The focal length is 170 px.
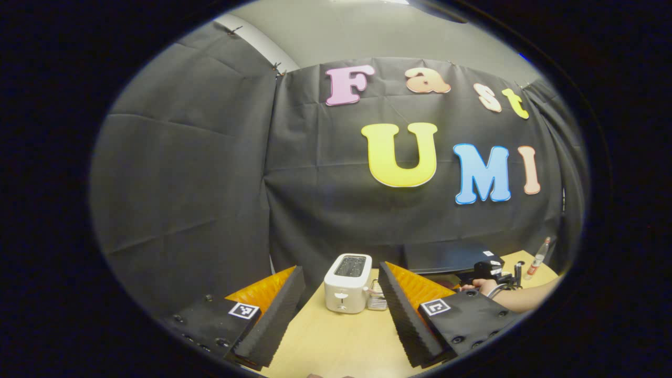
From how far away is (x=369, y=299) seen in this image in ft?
1.45

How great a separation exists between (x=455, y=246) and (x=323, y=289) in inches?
21.75

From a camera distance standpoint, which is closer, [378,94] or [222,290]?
[222,290]

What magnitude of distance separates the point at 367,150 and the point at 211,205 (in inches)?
26.53

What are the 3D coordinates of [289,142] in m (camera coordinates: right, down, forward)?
(-0.234, -0.277, 0.775)

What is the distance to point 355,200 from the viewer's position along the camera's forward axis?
0.73 metres

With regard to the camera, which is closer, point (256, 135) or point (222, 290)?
point (222, 290)

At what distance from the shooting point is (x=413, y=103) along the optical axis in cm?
64.0

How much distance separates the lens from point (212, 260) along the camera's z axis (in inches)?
17.47

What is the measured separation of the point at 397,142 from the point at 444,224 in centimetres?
47.3

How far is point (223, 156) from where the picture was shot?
52.7 centimetres

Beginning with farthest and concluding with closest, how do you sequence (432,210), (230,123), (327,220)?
(327,220), (432,210), (230,123)

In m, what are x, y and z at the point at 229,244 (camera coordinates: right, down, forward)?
(-0.420, 0.235, 0.528)

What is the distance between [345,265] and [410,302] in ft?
1.64

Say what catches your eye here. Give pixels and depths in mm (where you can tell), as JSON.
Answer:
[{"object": "bottle", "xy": [538, 259]}, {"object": "table", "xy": [336, 341]}, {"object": "oven", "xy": [446, 256], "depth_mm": 427}, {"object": "white toaster", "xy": [346, 283], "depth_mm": 414}]

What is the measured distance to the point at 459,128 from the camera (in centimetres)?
58.3

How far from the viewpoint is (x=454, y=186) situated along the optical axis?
610 millimetres

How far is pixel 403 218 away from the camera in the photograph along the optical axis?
688mm
